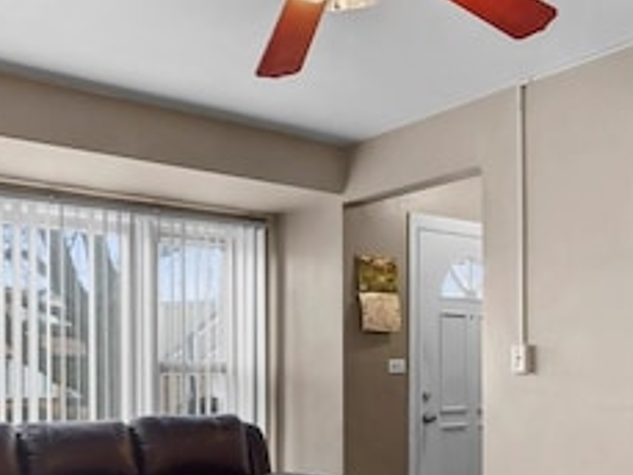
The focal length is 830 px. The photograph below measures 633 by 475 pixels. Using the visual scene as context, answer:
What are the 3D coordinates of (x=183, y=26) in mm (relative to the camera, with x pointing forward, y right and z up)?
(3367, -505, 786)

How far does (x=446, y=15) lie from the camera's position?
323 centimetres

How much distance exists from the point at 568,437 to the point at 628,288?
69cm

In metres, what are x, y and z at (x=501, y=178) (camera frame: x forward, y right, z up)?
(3.99, 0.88, 0.26)

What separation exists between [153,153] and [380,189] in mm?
1268

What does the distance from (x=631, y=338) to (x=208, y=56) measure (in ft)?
6.94

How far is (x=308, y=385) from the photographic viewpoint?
16.7ft

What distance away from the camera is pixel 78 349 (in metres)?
4.66

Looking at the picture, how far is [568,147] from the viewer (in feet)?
12.1

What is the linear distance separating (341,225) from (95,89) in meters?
1.60

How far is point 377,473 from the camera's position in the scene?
4850mm

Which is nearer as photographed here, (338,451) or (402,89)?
(402,89)

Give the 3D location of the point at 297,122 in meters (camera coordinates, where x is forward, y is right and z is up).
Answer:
(4.61, -0.10, 0.59)

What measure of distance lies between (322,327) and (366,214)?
0.74 m

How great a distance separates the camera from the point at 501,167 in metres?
3.99

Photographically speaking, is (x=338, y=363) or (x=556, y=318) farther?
(x=338, y=363)

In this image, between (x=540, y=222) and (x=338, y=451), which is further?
(x=338, y=451)

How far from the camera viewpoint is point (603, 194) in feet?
11.4

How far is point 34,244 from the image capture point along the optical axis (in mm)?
4608

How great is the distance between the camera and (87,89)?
4.09m

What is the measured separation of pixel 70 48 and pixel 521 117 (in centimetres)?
199
